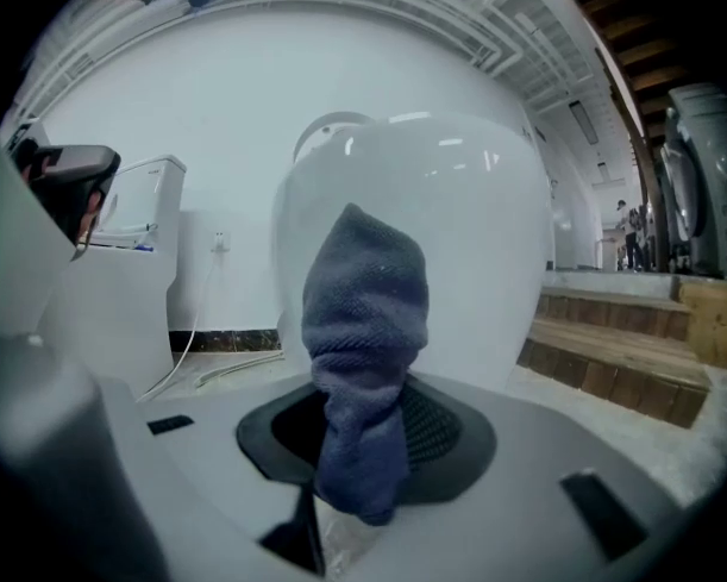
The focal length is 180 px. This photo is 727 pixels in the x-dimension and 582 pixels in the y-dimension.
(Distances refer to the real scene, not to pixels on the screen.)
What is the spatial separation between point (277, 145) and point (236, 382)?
2.866 feet

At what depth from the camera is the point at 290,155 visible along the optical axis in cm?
59.4

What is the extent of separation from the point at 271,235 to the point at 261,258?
0.098 meters

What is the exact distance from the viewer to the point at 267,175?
22.83 inches

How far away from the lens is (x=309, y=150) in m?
0.439

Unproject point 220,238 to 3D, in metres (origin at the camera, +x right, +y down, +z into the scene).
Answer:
(-0.540, -0.192, 0.558)

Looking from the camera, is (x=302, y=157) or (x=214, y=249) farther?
(x=214, y=249)

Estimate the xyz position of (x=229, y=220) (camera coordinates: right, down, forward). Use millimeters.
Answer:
(-513, -262, 561)

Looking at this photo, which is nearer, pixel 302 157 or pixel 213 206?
pixel 302 157

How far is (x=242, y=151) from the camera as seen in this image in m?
0.534

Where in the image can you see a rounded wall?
[458, 233]

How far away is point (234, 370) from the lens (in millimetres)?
481

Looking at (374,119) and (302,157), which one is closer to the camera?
(302,157)

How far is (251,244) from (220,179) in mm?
312

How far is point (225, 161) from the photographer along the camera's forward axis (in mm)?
520

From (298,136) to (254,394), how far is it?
0.930 metres

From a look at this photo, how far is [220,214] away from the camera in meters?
0.548

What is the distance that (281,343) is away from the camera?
65.6cm
